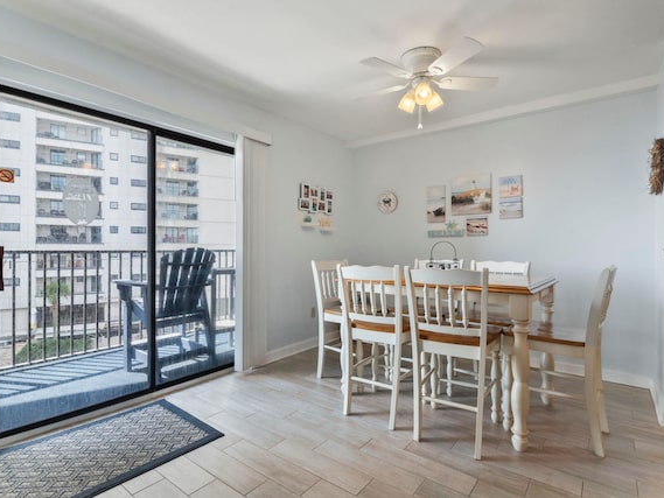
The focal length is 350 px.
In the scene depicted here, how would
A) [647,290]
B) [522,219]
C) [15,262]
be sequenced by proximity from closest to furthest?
[15,262] < [647,290] < [522,219]

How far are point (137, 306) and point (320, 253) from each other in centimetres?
201

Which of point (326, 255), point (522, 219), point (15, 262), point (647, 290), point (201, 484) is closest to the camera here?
point (201, 484)

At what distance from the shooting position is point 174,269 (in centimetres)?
293

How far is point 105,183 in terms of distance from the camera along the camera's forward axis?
2.52 meters

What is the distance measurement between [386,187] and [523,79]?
1.85 m

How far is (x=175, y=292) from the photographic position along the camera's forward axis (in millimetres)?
2933

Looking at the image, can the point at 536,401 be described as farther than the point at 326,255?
No

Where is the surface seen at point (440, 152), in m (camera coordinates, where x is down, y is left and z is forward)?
(-1.09, -1.22, 3.87)

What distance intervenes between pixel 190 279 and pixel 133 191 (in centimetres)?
84

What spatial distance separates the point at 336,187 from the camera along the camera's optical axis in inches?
172

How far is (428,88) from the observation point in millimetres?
2370

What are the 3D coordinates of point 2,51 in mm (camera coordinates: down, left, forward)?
(-1070, 1781, 1918)

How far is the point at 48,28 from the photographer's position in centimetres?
214

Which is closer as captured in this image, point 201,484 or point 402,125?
point 201,484

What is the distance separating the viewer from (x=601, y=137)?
9.75 feet

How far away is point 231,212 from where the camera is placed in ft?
11.0

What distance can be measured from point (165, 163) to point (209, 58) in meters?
0.89

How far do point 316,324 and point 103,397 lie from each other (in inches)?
85.1

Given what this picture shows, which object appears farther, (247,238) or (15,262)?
(247,238)

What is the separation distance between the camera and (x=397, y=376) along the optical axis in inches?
84.9

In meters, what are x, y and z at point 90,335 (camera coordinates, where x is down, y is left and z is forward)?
(0.63, 1.76, 2.56)

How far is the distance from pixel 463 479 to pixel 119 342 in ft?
8.36
